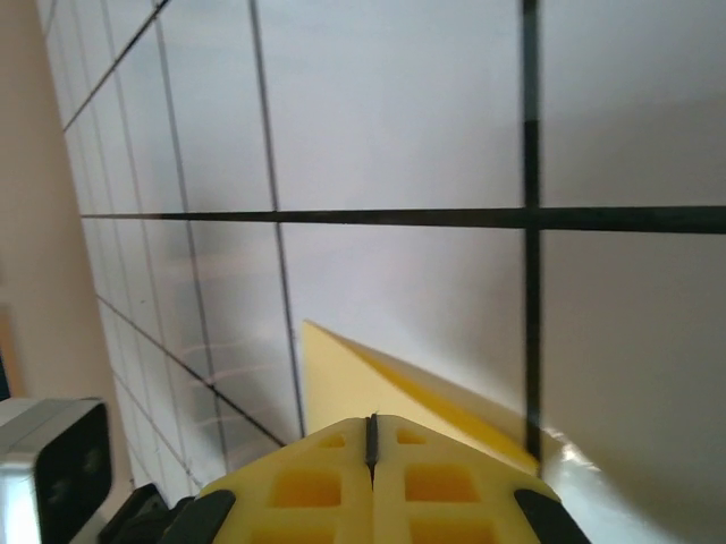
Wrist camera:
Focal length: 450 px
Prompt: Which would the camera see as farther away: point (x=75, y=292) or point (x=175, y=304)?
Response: Point (x=75, y=292).

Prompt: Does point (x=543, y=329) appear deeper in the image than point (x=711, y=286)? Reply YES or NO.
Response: YES.

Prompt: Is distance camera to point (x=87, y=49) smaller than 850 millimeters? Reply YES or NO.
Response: YES.

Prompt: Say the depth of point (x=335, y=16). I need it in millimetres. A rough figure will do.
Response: 116 millimeters.

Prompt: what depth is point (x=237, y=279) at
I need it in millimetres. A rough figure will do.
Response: 199 millimeters.

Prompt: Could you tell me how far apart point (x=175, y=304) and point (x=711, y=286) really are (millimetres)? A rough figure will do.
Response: 282 millimeters.

